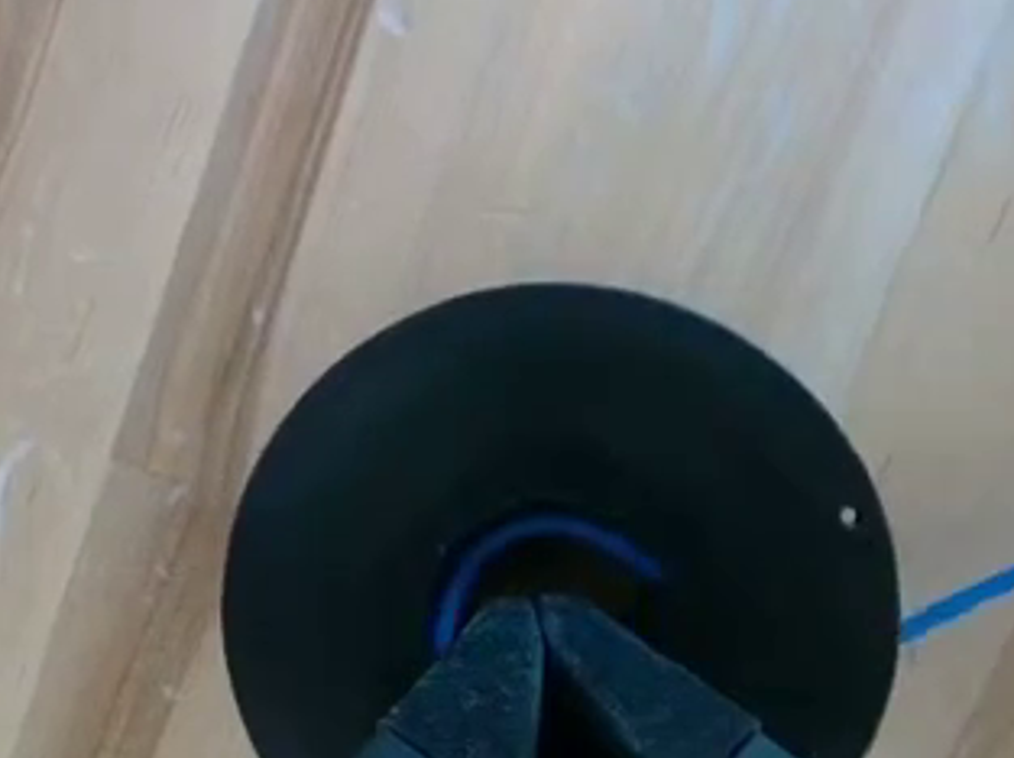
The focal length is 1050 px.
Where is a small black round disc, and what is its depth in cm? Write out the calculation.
Position in the image: (335, 584)
Edges: (228, 552), (885, 524)
Apparent size = sqrt((885 - 228)^2 + (552 - 524)^2) = 658 px
Physical size: about 8.1 cm
Distance = focal length * physical size / apparent size = 1050 * 8.1 / 658 = 12.9 cm
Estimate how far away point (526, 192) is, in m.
0.132
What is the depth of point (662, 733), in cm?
7.3
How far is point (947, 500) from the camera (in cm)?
13.0
